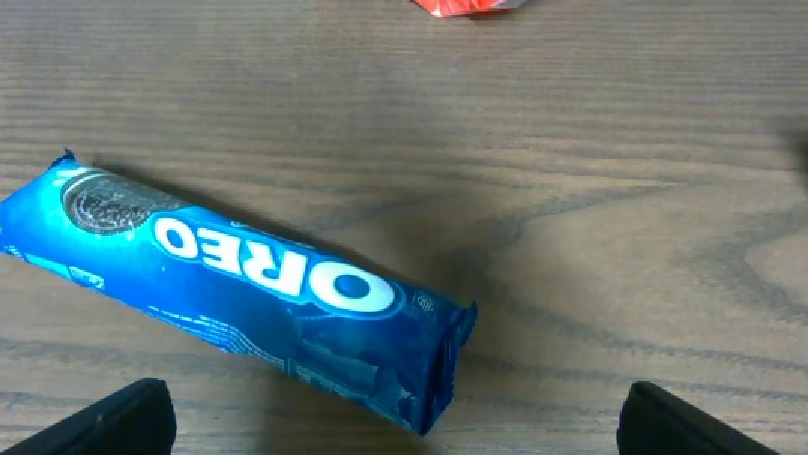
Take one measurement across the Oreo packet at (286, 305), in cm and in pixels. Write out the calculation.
Actual size ≈ 17.0 cm
Endpoints: (12, 194), (453, 373)
Size in pixels = √((453 - 12)² + (373 - 194)²) = 476 px
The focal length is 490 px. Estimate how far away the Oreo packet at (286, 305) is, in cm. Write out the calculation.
Distance from the camera = focal length × actual size / size in pixels = 490 × 17.0 / 476 = 17.5 cm
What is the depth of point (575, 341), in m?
0.20
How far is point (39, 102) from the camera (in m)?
0.24
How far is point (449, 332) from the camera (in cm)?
16.5
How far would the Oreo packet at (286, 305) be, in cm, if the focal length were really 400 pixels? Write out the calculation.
Distance from the camera = focal length × actual size / size in pixels = 400 × 17.0 / 476 = 14.3 cm
